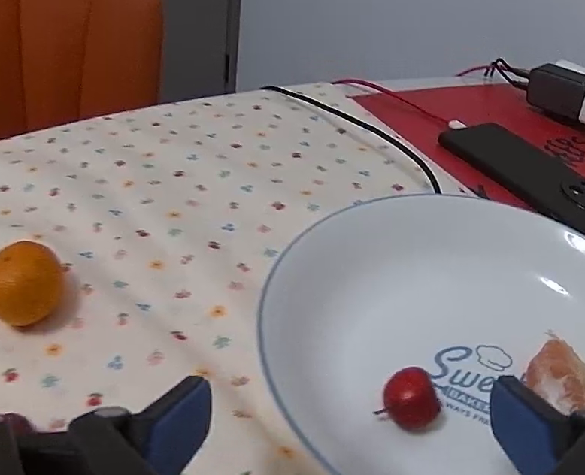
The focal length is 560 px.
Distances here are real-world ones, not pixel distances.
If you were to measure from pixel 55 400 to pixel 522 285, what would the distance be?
0.250m

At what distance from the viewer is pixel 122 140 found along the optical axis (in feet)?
1.410

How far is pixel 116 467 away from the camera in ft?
0.260

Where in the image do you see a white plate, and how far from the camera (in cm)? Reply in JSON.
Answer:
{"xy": [331, 270], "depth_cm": 27.4}

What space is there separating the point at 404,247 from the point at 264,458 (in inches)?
5.53

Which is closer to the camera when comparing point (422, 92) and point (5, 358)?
point (5, 358)

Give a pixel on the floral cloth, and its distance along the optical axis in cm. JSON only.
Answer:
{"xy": [135, 172], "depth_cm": 38.7}

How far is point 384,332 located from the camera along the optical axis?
26.9 cm

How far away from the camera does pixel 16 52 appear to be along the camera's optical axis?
81.3 centimetres

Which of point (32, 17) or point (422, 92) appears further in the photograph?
point (32, 17)

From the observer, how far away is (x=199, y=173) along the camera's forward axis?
39.0 centimetres

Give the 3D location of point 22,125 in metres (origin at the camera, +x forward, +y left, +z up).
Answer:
(0.868, 0.467, 0.192)

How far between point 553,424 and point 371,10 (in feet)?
4.199

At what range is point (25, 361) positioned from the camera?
0.247m

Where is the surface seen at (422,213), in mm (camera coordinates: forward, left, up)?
(306, -72, 14)

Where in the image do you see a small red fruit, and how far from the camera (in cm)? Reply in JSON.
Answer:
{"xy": [411, 399], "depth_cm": 21.3}

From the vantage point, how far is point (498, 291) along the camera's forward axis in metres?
0.293

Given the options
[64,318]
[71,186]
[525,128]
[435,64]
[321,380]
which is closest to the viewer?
[321,380]

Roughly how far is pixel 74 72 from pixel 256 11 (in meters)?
1.080

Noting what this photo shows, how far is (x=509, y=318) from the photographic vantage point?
0.921 ft
